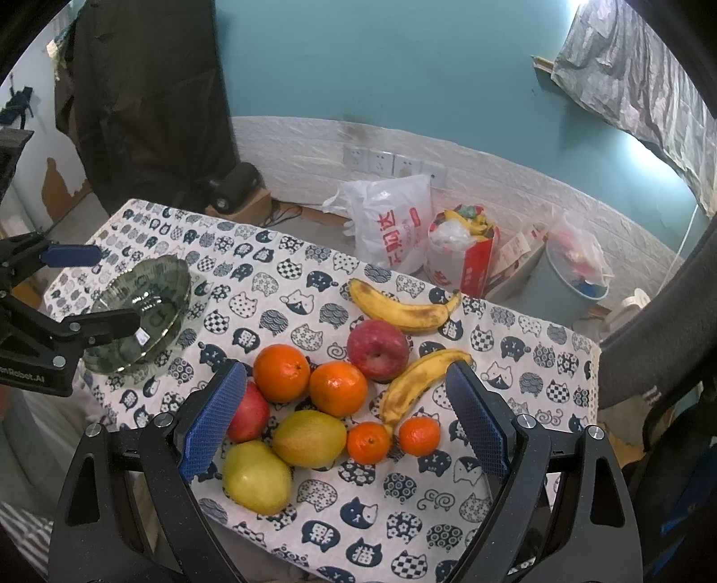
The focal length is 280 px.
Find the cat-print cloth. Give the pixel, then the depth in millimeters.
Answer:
(313, 287), 406 millimeters

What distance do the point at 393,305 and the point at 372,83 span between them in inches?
26.04

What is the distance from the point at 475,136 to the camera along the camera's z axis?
24.08 inches

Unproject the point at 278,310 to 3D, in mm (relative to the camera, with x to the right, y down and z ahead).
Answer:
(-96, 27, 383)

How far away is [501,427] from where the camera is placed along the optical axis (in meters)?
0.068

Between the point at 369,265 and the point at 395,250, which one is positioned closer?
the point at 369,265

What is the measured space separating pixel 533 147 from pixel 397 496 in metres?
0.817

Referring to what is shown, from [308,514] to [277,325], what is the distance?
24.5 centimetres

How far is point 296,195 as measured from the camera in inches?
41.79

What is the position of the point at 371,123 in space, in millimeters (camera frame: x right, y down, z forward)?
(75, -501, 721)

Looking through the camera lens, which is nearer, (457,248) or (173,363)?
(173,363)

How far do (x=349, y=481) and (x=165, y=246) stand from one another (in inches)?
21.78

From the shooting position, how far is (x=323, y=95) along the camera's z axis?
0.704 metres

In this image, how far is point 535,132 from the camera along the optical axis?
0.513 m

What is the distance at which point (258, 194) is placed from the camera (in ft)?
3.445

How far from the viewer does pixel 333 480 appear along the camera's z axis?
250 mm

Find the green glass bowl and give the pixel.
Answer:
(144, 308)

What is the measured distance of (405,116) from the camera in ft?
2.172

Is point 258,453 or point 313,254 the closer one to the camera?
point 258,453
